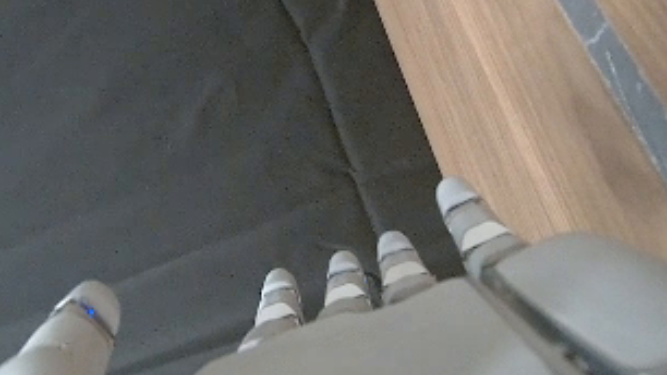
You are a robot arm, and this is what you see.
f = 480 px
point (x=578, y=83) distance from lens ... 23.2 centimetres
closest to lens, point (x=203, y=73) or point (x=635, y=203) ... Point (x=635, y=203)
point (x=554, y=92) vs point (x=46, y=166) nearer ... Point (x=554, y=92)
